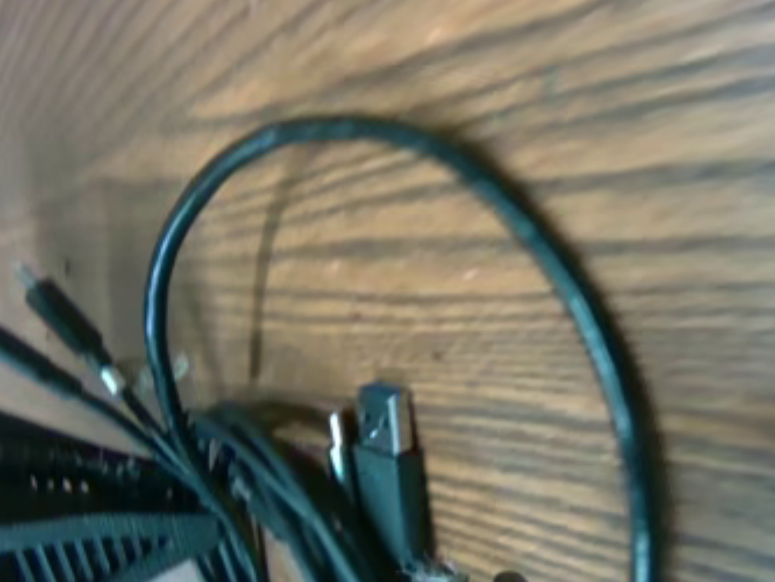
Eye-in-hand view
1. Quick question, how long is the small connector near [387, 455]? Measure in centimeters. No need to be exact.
4
